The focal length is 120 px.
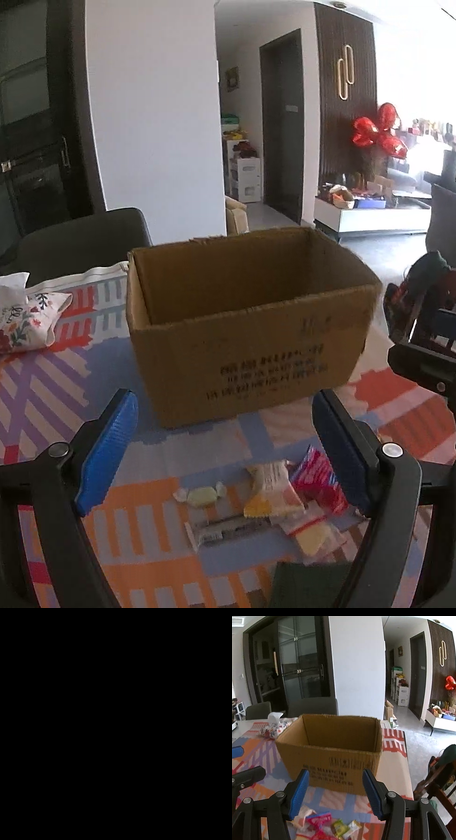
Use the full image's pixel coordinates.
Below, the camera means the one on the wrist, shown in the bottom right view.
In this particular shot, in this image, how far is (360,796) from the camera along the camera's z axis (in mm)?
259

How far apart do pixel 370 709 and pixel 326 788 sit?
1.256 m

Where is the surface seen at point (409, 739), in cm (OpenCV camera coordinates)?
(107.2, 16.0, 172.2)

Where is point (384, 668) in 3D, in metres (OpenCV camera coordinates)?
(0.455, -0.673, 1.156)

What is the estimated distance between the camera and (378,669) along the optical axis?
1173 millimetres

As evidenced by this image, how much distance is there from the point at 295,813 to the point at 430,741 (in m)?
2.200

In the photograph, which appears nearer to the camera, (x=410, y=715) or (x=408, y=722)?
(x=408, y=722)

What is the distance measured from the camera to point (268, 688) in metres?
2.453

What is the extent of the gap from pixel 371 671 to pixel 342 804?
1297mm

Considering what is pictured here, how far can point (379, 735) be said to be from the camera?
25.7cm

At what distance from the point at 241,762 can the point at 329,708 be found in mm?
580

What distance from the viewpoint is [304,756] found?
226 millimetres

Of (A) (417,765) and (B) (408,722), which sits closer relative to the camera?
(A) (417,765)

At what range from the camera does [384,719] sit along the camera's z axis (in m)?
1.542

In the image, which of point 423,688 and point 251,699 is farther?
point 423,688

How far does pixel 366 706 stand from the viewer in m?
1.405

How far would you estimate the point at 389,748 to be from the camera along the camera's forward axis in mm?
426

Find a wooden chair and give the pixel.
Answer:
(453,785)
